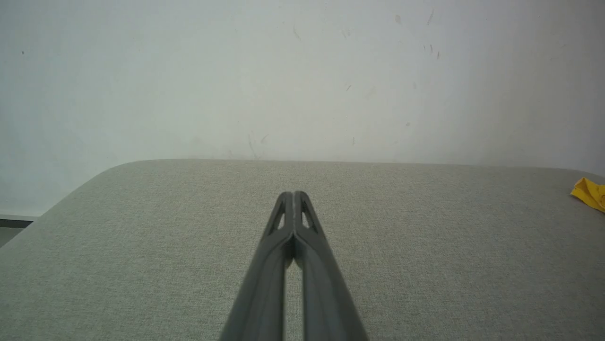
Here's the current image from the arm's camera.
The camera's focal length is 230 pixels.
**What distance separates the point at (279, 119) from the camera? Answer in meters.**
Approximately 0.580 meters.

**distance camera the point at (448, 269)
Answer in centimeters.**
Around 23.9 centimeters.

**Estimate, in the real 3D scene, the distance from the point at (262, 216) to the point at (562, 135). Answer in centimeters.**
About 77.9 centimeters, straight-line.

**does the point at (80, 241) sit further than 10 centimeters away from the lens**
Yes

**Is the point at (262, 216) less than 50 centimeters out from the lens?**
Yes

